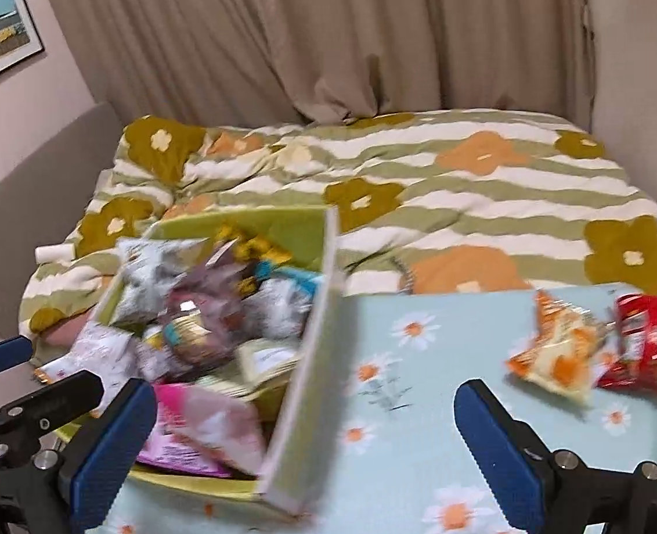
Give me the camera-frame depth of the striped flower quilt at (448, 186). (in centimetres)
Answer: I'd estimate 84.3 centimetres.
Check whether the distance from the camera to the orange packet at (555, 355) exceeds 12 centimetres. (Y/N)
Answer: Y
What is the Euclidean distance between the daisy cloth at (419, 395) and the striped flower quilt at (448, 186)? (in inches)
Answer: Just about 25.2 inches.
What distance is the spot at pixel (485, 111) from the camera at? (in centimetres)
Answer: Maybe 116.4 centimetres.
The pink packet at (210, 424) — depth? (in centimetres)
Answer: Roughly 20.4 centimetres from the viewpoint.
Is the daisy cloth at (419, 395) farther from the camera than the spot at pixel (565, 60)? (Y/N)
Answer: N
